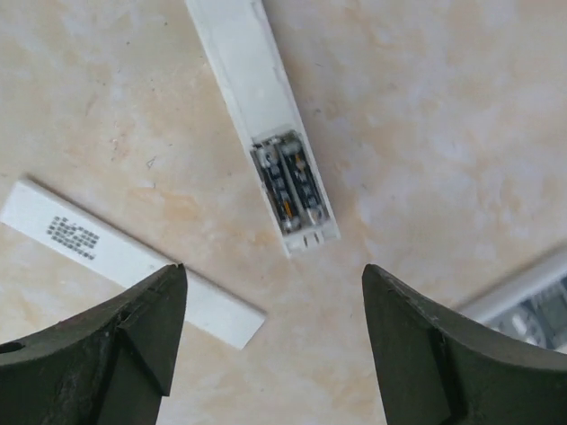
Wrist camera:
<question>Which direction word would mislead someone about where the slim dark battery near (267, 156) is relative to the white bar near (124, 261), right or left?</question>
<answer>left</answer>
<question>If a tool sits on the left side of the white bar in the camera's view and pushes it sideways, will the white bar move away from the gripper?</question>
<answer>no</answer>
